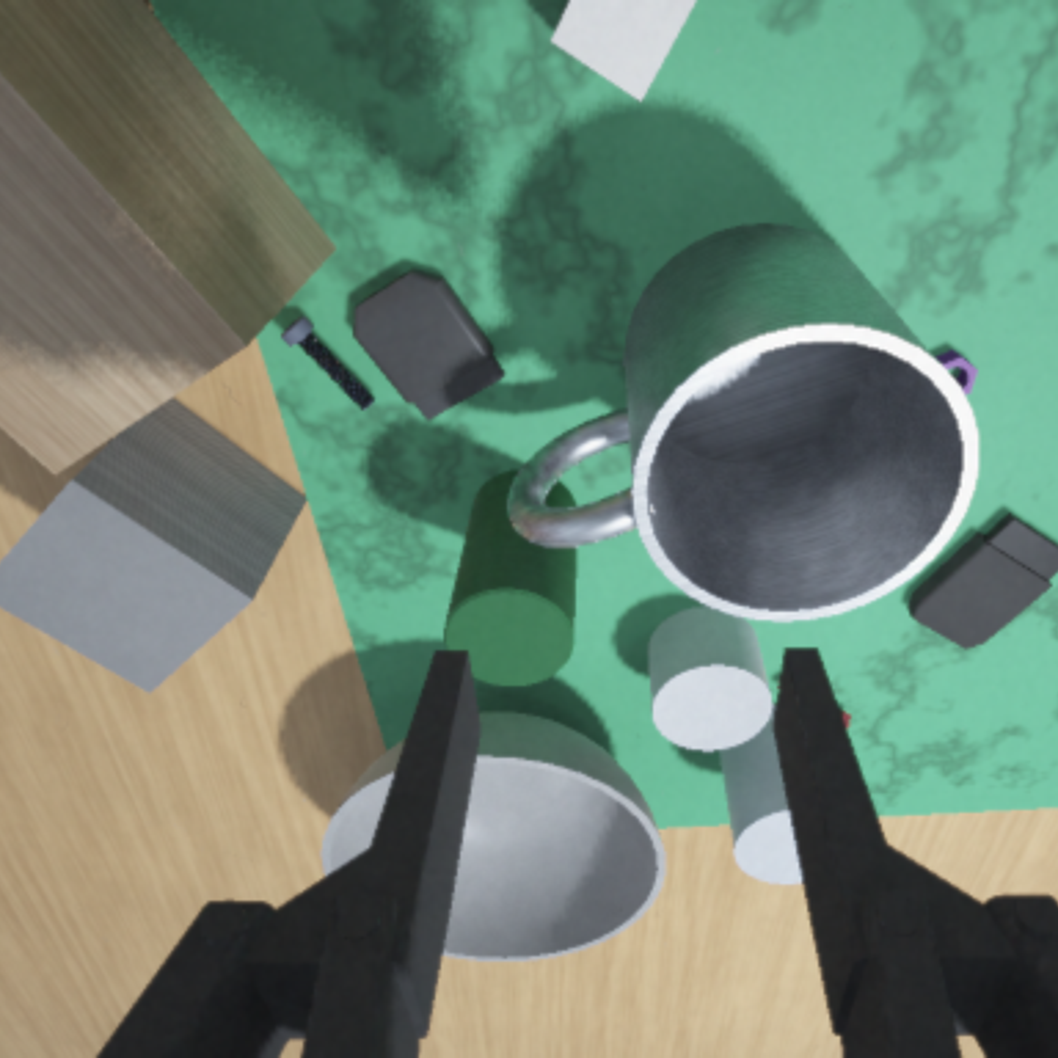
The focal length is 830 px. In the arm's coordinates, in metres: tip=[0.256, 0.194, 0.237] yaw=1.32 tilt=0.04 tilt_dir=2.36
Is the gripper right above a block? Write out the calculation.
Block: at (624, 37)
Where the gripper would land: (613, 355)
Gap right in the picture ≈ 0.003 m
Gap up in the picture ≈ 0.083 m
Picture right, in the arm's axes = (cos(yaw), sin(yaw)) = (cos(1.32), sin(1.32)) = (0.248, 0.969)
Picture up, in the arm's axes = (-sin(yaw), cos(yaw)) = (-0.969, 0.248)
Move = gap right × picture right + gap up × picture up = 0.003 × (0.248, 0.969) + 0.083 × (-0.969, 0.248) = (-0.080, 0.023) m
Goal = tip + move = (0.256, 0.194) + (-0.080, 0.023) = (0.176, 0.217) m
Distance to move = √((-0.080)² + 0.023²) = 0.083 m
Lined up (within 0.02 m)? 0.083 ≥ 0.02, so no
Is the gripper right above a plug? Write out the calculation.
Plug: at (425, 343)
Where the gripper would land: (613, 355)
Gap right in the picture ≈ -0.054 m
Gap up in the picture ≈ 0.009 m
Picture right, in the arm's axes = (cos(yaw), sin(yaw)) = (cos(1.32), sin(1.32)) = (0.248, 0.969)
Picture up, in the arm's axes = (-sin(yaw), cos(yaw)) = (-0.969, 0.248)
Move = gap right × picture right + gap up × picture up = -0.054 × (0.248, 0.969) + 0.009 × (-0.969, 0.248) = (-0.022, -0.050) m
Goal = tip + move = (0.256, 0.194) + (-0.022, -0.050) = (0.234, 0.144) m
Distance to move = √((-0.022)² + (-0.050)²) = 0.055 m
Lined up (within 0.02 m)? 0.055 ≥ 0.02, so no
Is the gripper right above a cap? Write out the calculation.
Cap: at (706, 679)
Where the gripper would land: (613, 355)
Gap right in the picture ≈ 0.029 m
Gap up in the picture ≈ -0.104 m
Picture right, in the arm's axes = (cos(yaw), sin(yaw)) = (cos(1.32), sin(1.32)) = (0.248, 0.969)
Picture up, in the arm's axes = (-sin(yaw), cos(yaw)) = (-0.969, 0.248)
Move = gap right × picture right + gap up × picture up = 0.029 × (0.248, 0.969) + (-0.104) × (-0.969, 0.248) = (0.108, 0.002) m
Goal = tip + move = (0.256, 0.194) + (0.108, 0.002) = (0.364, 0.196) m
Distance to move = √(0.108² + 0.002²) = 0.108 m
Lined up (within 0.02 m)? 0.108 ≥ 0.02, so no
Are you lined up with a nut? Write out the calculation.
Nut: at (965, 373)
Where the gripper would land: (613, 355)
Gap right in the picture ≈ 0.105 m
Gap up in the picture ≈ -0.006 m
Picture right, in the arm's axes = (cos(yaw), sin(yaw)) = (cos(1.32), sin(1.32)) = (0.248, 0.969)
Picture up, in the arm's axes = (-sin(yaw), cos(yaw)) = (-0.969, 0.248)
Move = gap right × picture right + gap up × picture up = 0.105 × (0.248, 0.969) + (-0.006) × (-0.969, 0.248) = (0.032, 0.100) m
Goal = tip + move = (0.256, 0.194) + (0.032, 0.100) = (0.288, 0.294) m
Distance to move = √(0.032² + 0.100²) = 0.105 m
Lined up (within 0.02 m)? 0.105 ≥ 0.02, so no
